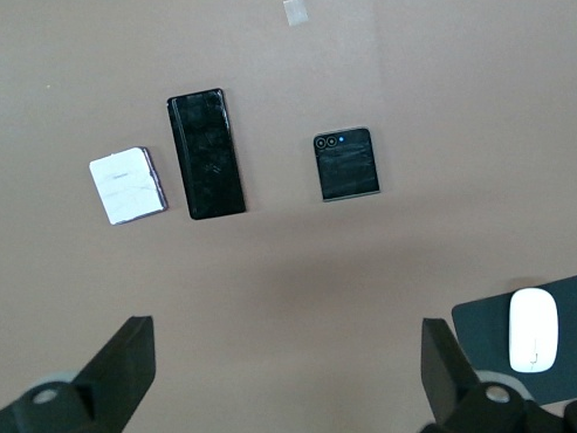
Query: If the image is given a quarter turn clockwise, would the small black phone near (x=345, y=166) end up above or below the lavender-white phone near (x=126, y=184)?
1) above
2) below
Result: 2)
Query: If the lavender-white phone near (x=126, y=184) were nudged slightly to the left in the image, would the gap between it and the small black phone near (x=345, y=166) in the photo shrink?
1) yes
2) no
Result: 2)
